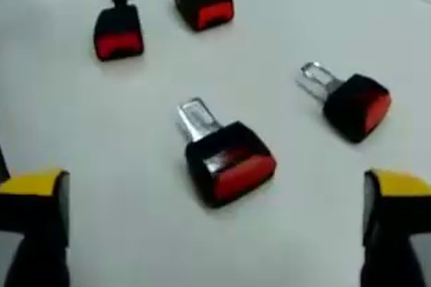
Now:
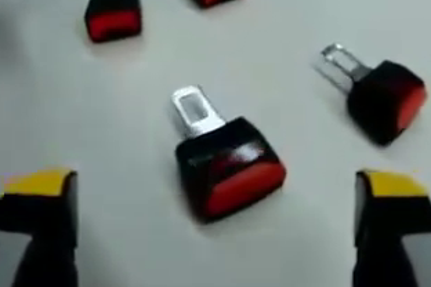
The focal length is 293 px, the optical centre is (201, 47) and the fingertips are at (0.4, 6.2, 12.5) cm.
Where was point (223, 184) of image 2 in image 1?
[227, 176]
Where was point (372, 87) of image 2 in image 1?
[344, 96]
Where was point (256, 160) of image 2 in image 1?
[252, 155]
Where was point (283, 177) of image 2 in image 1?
[274, 168]
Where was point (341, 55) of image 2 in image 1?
[318, 71]
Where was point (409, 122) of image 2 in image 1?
[376, 124]
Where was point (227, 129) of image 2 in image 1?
[226, 130]
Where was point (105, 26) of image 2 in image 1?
[111, 46]
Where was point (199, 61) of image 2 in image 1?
[196, 77]
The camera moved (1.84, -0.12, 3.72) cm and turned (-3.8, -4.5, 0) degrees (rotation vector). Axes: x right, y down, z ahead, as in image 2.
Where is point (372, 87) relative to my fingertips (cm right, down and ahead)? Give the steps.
Same point in image 1: (344, 96)
Lens distortion: too large to triangulate
Depth ≈ 16.4 cm
Right of the camera ≈ 11.0 cm
Down from the camera ≈ 2.6 cm
Offset = (right, down, depth) − fingertips = (11.0, 2.6, 16.4) − (0.4, 6.2, 12.5) = (10.6, -3.6, 3.9) cm
Between the fingers? no
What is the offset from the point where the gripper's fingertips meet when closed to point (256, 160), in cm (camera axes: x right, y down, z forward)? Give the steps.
Same point in image 1: (252, 155)
Lens distortion: small
Corrected for the turn = (252, 155) rotated by (3.8, 4.5, 0) degrees = (275, 135)
Disparity in y = 135 − 160 = -25 px
Pixels from centre = 135 − 47 = 88 px
Depth = (focal length × move down − pixels from centre × move ahead) / disparity = (293 × (-0.12) − 88 × 3.72) / (-25) = (-35.16 − 327.36) / (-25) = -362.52 / (-25) = 14.5 cm
Right of the camera ≈ 2.9 cm
Down from the camera ≈ 6.0 cm
Offset = (right, down, depth) − fingertips = (2.9, 6.0, 14.5) − (0.4, 6.2, 12.5) = (2.5, -0.2, 2.0) cm
Between the fingers? no
